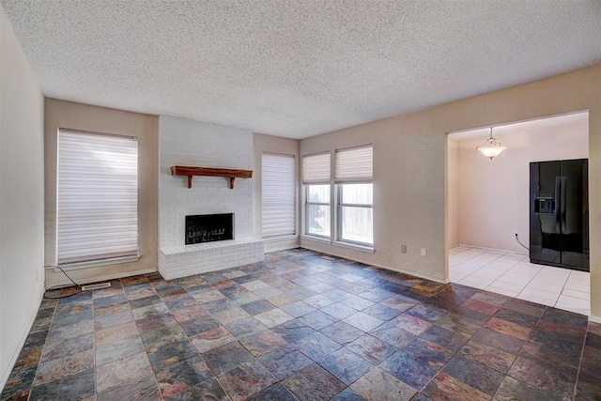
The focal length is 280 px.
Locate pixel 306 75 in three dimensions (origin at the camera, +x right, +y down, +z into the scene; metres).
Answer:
(0.07, -1.36, 3.02)

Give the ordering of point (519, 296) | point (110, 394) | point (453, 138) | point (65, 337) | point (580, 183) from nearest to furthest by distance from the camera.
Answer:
1. point (110, 394)
2. point (65, 337)
3. point (519, 296)
4. point (580, 183)
5. point (453, 138)

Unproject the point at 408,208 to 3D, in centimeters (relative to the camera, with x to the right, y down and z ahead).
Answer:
(173, 13, 441)

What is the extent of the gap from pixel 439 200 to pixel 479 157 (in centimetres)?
327

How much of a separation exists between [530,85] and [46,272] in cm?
647

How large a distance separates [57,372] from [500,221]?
24.2ft

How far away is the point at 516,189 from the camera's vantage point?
19.0 feet

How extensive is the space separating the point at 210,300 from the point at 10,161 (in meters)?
2.27

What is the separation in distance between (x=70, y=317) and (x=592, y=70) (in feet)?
19.5

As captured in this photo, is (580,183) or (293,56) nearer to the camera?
(293,56)

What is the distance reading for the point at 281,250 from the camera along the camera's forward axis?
241 inches

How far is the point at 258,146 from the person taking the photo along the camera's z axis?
5.84m

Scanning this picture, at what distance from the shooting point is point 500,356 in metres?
2.24

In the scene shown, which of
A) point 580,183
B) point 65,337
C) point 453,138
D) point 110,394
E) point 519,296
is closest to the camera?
point 110,394

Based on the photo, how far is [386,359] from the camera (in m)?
2.20

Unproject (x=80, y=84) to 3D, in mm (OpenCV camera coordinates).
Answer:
(-2587, -1357, 3258)

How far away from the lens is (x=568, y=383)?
6.28ft

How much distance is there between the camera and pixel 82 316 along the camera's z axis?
297 cm

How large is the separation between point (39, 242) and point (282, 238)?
396 centimetres

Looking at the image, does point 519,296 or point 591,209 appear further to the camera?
point 519,296

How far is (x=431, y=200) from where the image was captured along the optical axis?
162 inches

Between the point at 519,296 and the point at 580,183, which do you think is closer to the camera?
the point at 519,296

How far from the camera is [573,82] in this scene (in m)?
2.90
